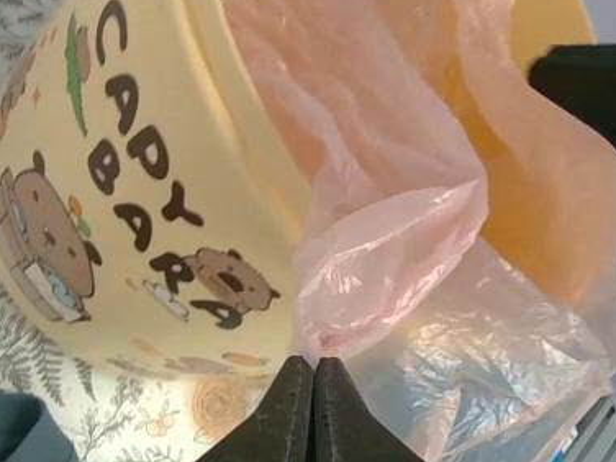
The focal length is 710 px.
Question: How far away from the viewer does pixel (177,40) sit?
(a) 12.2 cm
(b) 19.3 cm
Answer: b

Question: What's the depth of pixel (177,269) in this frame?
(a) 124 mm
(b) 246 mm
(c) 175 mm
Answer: b

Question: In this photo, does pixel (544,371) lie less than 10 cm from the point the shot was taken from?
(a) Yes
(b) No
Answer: b

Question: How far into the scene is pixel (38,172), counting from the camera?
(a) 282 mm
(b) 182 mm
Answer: a

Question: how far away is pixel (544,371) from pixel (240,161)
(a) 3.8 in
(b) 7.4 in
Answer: a

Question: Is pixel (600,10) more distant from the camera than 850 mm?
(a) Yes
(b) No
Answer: b

